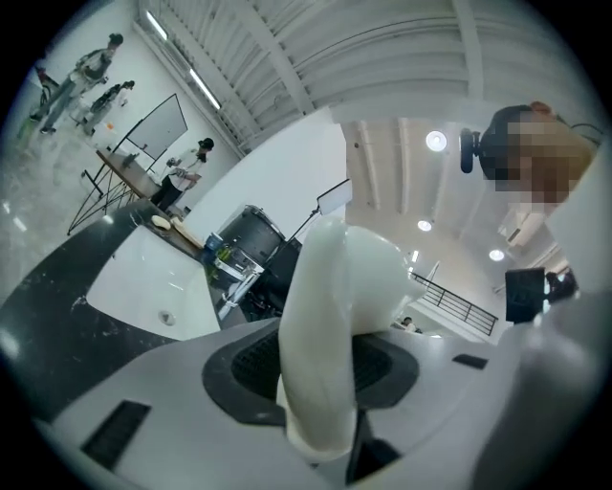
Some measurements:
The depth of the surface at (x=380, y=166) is 202.9 inches.
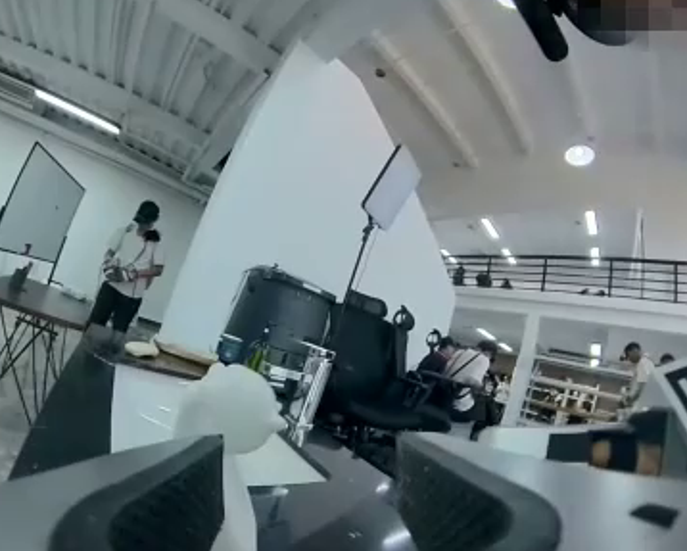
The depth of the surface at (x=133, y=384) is 17.6 inches.
